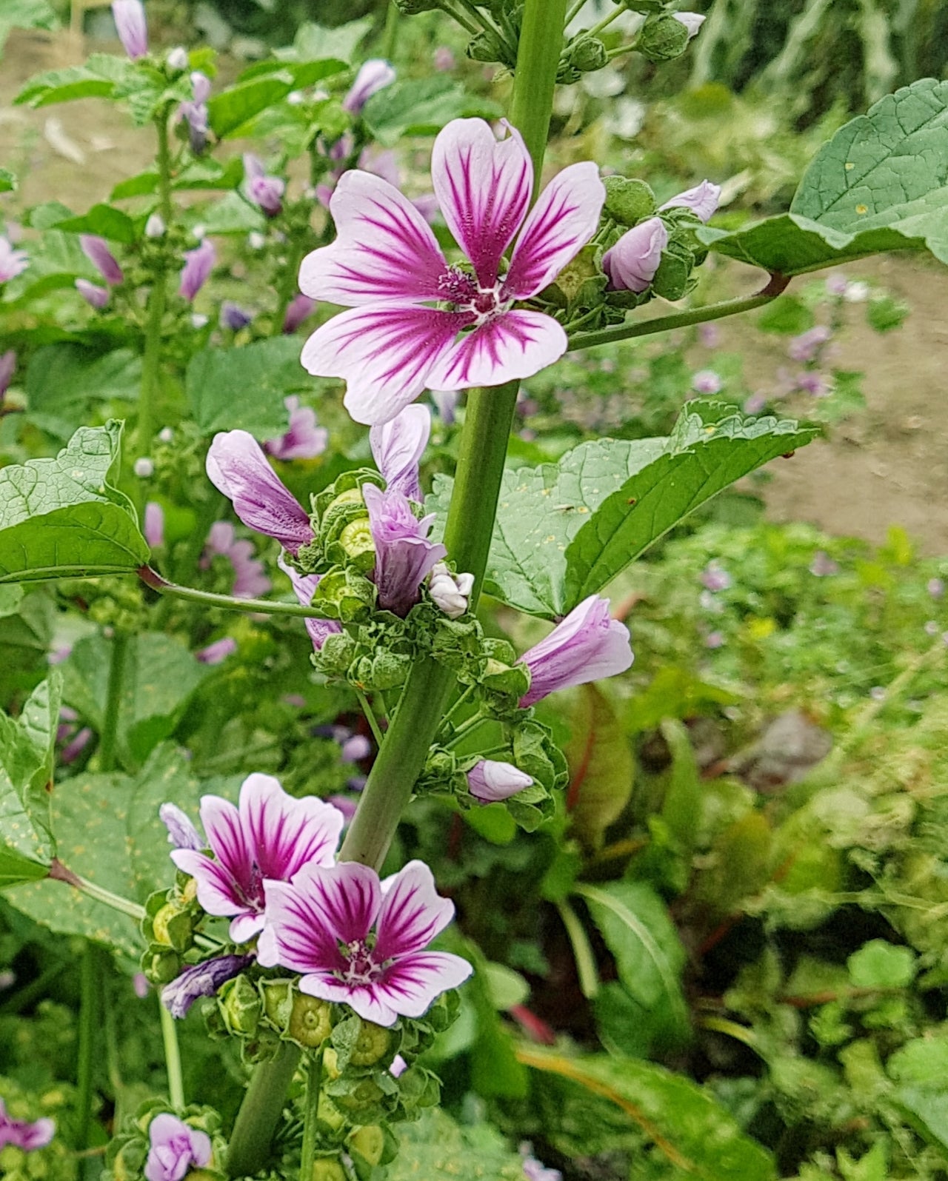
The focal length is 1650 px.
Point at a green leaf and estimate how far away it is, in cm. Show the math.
Pixel: (674, 489)
Edges: (566, 586), (776, 418)
Size in the image = √((776 − 566)² + (586 − 418)²) = 269 px
True size ≈ 4.8 cm
Depth = focal length × true size / size in the image = 1650 × 4.8 / 269 = 29.4 cm
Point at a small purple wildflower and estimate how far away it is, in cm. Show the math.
Pixel: (347, 944)
Edges: (267, 908), (470, 972)
Size in the image = √((470 − 267)² + (972 − 908)²) = 213 px
True size ≈ 4.0 cm
Depth = focal length × true size / size in the image = 1650 × 4.0 / 213 = 31.0 cm
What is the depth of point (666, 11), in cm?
29.6
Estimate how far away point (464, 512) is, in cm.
29.3
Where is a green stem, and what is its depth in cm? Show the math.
Pixel: (680, 318)
Edges: (569, 346), (784, 289)
Size in the image = √((784 − 569)² + (346 − 289)²) = 222 px
True size ≈ 3.7 cm
Depth = focal length × true size / size in the image = 1650 × 3.7 / 222 = 27.5 cm
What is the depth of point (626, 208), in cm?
28.1
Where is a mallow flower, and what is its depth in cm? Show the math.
Pixel: (425, 280)
Edges: (314, 375), (592, 164)
Size in the image = √((592 − 314)² + (375 − 164)²) = 349 px
True size ≈ 5.8 cm
Depth = focal length × true size / size in the image = 1650 × 5.8 / 349 = 27.4 cm
